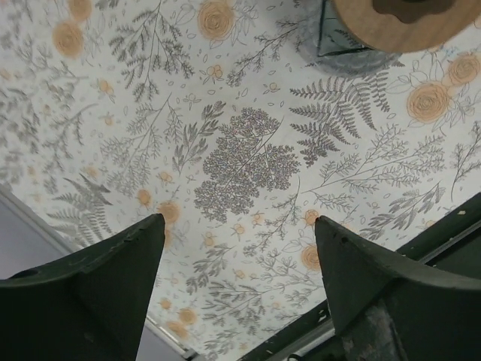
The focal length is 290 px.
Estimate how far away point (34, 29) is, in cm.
35.0
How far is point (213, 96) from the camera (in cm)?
33.6
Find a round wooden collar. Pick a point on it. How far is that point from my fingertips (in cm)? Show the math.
Where the fingertips would meet: pixel (237, 221), depth ≈ 14.9 cm
Round wooden collar: pixel (431, 22), depth ≈ 16.8 cm
Ahead = object depth - fingertip depth = 16.8 - 14.9 = 1.9 cm
Right of the fingertips ≈ 11.2 cm
Down from the fingertips ≈ -11.3 cm
Distance = √(ahead² + right² + down²) = √(1.9² + 11.2² + (-11.3)²) = 16.0 cm
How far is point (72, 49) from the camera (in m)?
0.349
